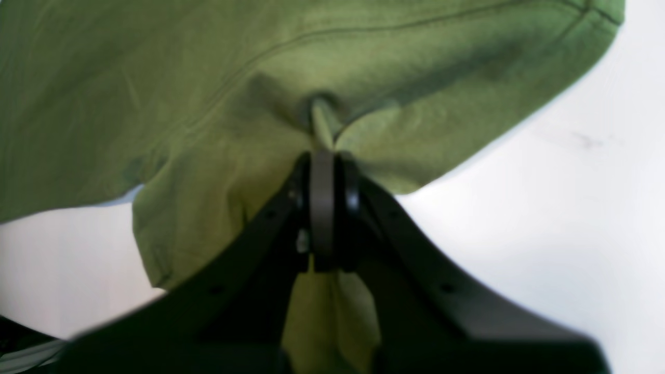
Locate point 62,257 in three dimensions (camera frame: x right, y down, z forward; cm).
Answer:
(-19.6, 5.1, 20.3)

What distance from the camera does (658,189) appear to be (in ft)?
0.260

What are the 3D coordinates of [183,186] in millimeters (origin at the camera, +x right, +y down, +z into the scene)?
(-79, -1, 150)

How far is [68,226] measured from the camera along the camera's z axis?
0.195 metres

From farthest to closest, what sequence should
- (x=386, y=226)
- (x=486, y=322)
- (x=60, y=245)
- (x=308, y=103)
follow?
(x=60, y=245), (x=308, y=103), (x=386, y=226), (x=486, y=322)

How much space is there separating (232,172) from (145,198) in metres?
0.056

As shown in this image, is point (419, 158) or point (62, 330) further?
point (62, 330)

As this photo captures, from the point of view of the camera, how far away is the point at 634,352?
0.082 meters

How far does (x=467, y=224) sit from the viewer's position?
0.101m

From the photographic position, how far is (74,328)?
20.5 centimetres

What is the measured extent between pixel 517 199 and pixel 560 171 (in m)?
0.015

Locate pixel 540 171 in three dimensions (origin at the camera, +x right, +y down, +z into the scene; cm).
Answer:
(6.7, -0.5, 9.1)

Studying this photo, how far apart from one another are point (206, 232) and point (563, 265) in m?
0.152

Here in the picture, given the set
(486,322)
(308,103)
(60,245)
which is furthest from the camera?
(60,245)

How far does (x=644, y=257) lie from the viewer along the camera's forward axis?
81 mm

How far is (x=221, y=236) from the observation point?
14.6cm

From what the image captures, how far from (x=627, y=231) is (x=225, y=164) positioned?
155mm

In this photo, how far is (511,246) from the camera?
0.095 meters

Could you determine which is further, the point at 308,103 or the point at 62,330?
the point at 62,330

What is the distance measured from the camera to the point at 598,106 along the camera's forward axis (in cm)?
8.5

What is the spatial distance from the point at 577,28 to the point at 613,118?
0.030 metres

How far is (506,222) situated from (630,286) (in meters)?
0.037

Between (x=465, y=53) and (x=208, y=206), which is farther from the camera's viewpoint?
(x=208, y=206)
